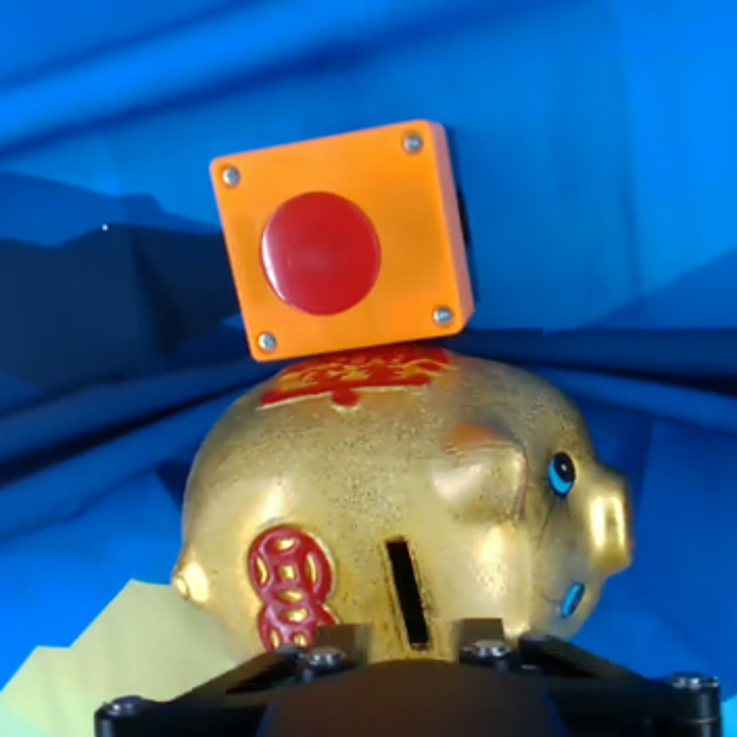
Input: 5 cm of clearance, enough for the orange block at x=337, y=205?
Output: no
